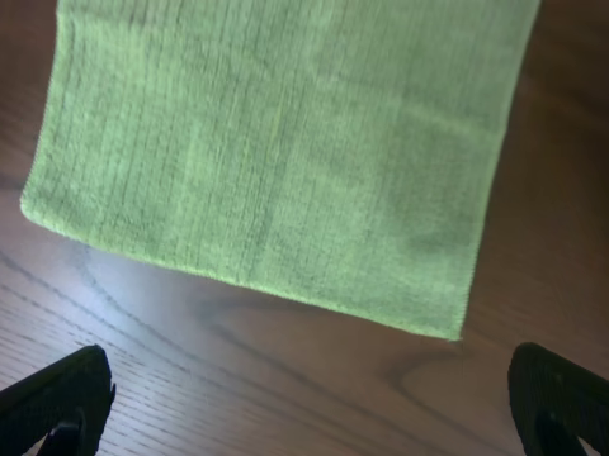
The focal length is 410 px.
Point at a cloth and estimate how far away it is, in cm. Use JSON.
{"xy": [272, 137], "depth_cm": 27.7}
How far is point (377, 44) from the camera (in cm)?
27.7
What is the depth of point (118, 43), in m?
0.270
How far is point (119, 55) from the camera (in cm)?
27.1
